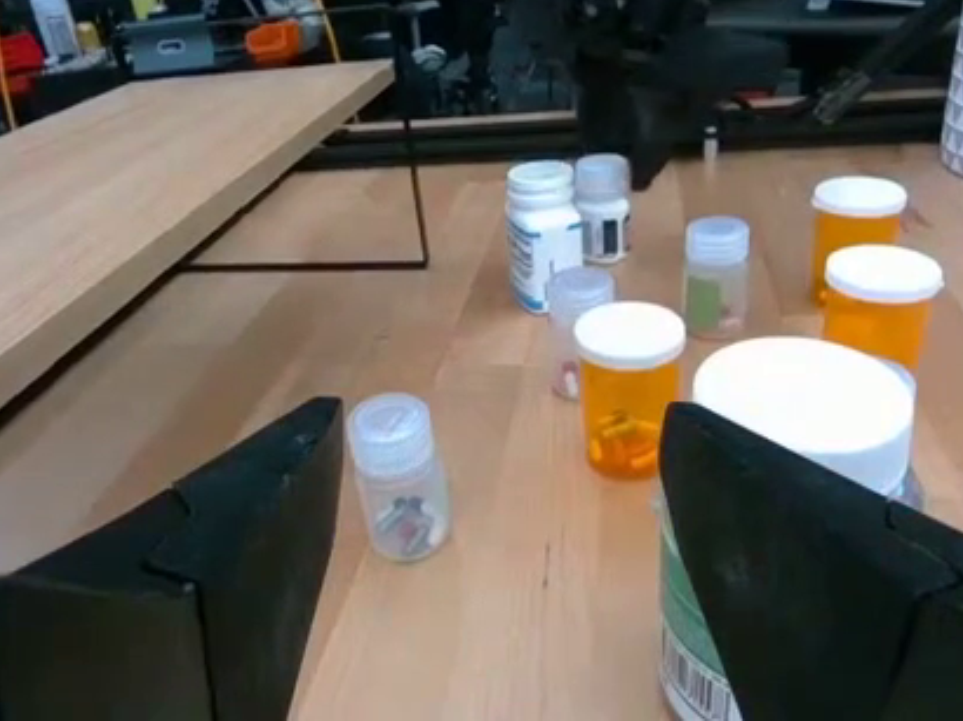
Operator: Robot, how far are your fingertips from the white bottle at (541, 189)?
Robot: Approx. 35.9 cm
Operator: Operator question: is the cap at (818, 395) to the gripper's left in this view? Reply YES or NO.
Robot: NO
Operator: How far forward until the jaws are level with the cap at (818, 395)?
Robot: Approx. 6.9 cm
